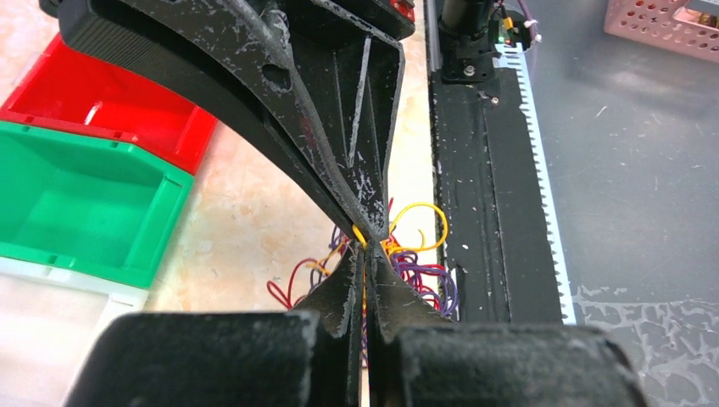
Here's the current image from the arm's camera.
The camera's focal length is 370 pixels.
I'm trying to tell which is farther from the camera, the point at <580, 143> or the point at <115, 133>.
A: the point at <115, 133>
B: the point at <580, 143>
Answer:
B: the point at <580, 143>
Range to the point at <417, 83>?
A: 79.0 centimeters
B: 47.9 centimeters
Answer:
B: 47.9 centimeters
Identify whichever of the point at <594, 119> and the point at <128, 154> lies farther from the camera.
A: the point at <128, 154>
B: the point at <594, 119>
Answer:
B: the point at <594, 119>
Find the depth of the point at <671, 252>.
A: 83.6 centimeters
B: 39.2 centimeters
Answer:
B: 39.2 centimeters
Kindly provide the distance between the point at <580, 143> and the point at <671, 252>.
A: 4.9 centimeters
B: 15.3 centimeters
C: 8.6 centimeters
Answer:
B: 15.3 centimeters
